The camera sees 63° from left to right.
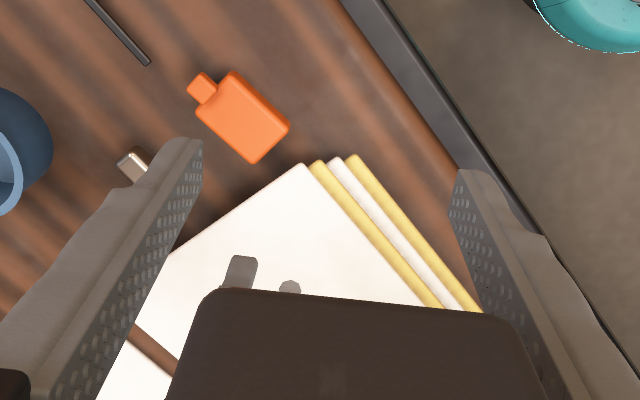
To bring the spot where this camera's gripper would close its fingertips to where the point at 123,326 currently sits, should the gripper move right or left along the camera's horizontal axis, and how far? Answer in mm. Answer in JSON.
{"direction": "left", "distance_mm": 42}

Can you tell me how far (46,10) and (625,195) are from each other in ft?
4.617

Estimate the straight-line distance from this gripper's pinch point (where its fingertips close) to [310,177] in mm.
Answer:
286

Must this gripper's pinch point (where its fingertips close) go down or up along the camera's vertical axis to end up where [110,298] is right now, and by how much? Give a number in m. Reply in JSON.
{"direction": "down", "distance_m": 0.026}

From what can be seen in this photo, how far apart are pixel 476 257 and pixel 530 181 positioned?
4.385ft

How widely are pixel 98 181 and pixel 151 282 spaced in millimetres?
422

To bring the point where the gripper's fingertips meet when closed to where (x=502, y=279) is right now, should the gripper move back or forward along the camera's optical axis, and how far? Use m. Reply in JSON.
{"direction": "back", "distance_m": 0.048}

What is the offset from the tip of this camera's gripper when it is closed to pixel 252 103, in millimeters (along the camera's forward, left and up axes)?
(268, 59, 73)

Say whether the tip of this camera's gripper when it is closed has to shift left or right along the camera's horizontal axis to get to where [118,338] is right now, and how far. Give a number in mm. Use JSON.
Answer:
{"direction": "left", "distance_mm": 42}

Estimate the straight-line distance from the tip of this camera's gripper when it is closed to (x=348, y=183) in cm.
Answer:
30.5

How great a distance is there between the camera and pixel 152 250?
12.0 centimetres

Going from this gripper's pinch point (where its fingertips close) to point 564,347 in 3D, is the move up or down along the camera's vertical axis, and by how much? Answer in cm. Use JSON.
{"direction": "down", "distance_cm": 3.5}

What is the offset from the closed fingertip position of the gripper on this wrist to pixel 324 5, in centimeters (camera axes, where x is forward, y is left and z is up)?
(24.9, -0.1, 14.9)

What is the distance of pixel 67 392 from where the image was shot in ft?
0.263

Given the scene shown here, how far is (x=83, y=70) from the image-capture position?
453 mm

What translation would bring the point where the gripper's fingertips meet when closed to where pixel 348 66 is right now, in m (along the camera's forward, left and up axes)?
(0.270, -0.021, 0.105)

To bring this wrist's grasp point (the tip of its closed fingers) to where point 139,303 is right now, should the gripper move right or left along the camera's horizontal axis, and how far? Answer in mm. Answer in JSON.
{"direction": "left", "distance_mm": 43}

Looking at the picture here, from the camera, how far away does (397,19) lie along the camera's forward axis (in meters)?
0.484

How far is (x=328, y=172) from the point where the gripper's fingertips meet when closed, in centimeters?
29.2

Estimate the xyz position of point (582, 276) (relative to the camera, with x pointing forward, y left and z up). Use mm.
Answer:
(1505, -758, -221)
